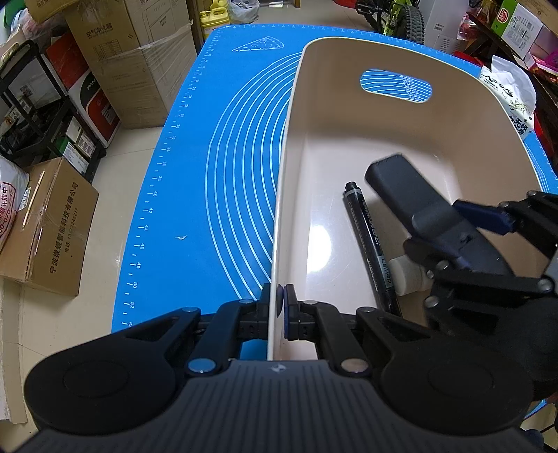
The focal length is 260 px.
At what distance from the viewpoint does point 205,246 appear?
23.1 centimetres

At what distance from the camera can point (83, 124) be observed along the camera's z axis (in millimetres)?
694

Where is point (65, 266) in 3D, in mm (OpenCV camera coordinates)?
(-653, 116, 583)

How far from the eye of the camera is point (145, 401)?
4.0cm

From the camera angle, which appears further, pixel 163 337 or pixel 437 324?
pixel 437 324

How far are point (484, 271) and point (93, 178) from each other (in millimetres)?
1118

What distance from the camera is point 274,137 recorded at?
281mm

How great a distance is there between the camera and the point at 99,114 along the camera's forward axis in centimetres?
75.4

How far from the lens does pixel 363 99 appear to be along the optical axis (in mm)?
242

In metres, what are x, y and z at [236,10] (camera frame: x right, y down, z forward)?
(-0.258, -1.294, 1.128)

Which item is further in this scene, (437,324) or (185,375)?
(437,324)

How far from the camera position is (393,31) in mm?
587

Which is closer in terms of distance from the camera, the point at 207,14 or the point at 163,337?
the point at 163,337

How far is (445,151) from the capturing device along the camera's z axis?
0.260 meters

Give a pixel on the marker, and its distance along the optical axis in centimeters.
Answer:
(370, 240), 21.8 centimeters

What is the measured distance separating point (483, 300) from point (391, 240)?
0.140m

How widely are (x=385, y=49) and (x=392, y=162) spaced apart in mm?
113

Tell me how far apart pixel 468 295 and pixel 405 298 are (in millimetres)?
115

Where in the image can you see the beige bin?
[453,75]
